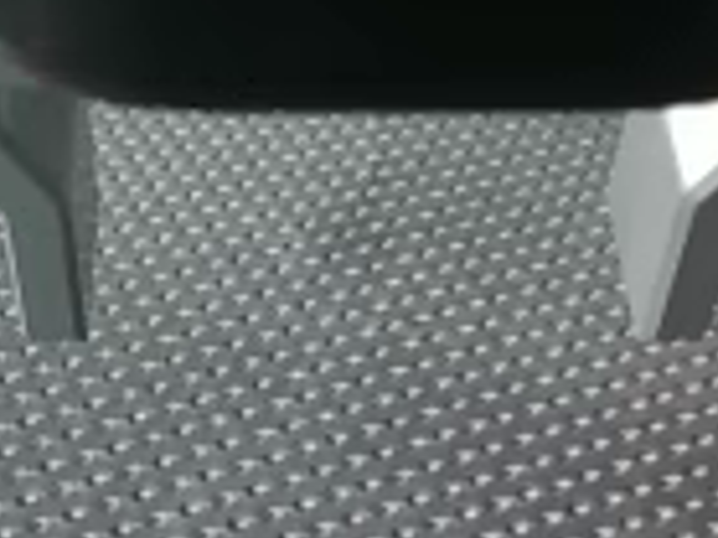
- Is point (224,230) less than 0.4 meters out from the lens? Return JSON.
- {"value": false}
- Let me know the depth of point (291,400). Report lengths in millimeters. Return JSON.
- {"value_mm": 658}
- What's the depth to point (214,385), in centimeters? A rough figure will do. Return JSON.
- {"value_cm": 66}
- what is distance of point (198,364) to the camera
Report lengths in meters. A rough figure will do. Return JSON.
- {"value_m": 0.67}
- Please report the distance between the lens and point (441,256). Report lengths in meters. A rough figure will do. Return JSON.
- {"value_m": 0.75}
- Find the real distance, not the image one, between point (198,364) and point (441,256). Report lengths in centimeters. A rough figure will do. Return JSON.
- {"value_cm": 14}
